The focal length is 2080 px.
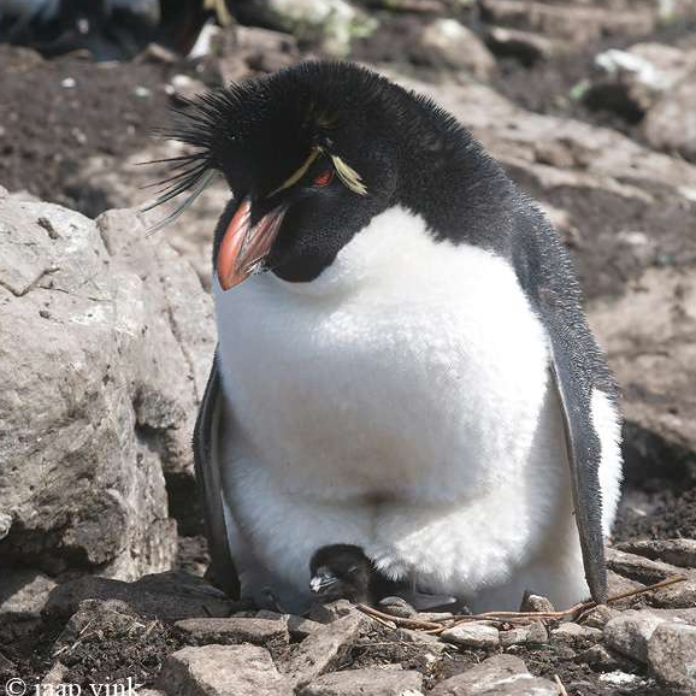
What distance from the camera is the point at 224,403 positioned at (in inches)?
254

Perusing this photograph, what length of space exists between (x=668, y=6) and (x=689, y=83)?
320 cm

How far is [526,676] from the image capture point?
4.66 m

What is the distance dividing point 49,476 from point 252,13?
37.0 ft

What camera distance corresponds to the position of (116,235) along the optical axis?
26.7 ft

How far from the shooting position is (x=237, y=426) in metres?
6.36

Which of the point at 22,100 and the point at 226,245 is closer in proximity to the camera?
the point at 226,245

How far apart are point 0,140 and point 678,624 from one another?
8.48 meters

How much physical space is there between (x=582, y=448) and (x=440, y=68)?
10.8m

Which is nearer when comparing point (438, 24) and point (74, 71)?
point (74, 71)

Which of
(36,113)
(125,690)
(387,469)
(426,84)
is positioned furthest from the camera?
(426,84)

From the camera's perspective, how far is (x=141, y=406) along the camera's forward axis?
7.04 m

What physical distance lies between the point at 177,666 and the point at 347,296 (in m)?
1.31

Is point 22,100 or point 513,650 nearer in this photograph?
point 513,650

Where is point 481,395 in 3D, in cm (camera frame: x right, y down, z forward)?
(36, 13, 565)

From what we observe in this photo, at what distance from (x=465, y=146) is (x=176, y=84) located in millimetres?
8701

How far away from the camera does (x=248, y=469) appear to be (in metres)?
6.38

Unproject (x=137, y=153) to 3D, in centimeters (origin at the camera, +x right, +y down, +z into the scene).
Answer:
(-129, -120, 1283)

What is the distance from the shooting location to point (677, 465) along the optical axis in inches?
371

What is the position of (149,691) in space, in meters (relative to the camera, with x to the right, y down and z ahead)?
(-0.45, 0.78, 4.71)

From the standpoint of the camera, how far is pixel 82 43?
613 inches

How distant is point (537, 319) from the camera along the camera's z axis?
5.95 m

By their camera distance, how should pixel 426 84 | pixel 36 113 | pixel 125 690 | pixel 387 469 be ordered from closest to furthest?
pixel 125 690, pixel 387 469, pixel 36 113, pixel 426 84
